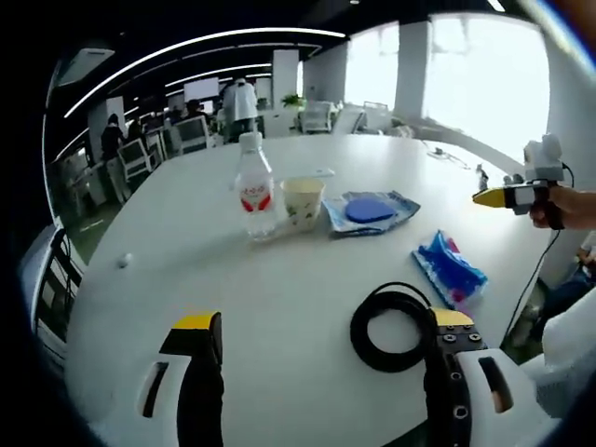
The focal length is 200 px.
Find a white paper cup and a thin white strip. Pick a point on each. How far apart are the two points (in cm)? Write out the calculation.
White paper cup: at (303, 193), depth ≈ 29.9 cm
Thin white strip: at (253, 65), depth ≈ 379.9 cm
Difference across the image ≈ 474.6 cm
Depth difference = 379.9 - 29.9 = 350.0 cm
Total distance = sqrt(difference across the image^2 + depth difference^2) = sqrt(474.6^2 + 350.0^2) = 589.7 cm
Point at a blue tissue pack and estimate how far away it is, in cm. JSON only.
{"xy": [458, 281], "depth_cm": 24.1}
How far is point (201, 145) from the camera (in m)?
2.048
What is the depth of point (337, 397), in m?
0.146
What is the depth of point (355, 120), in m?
1.650
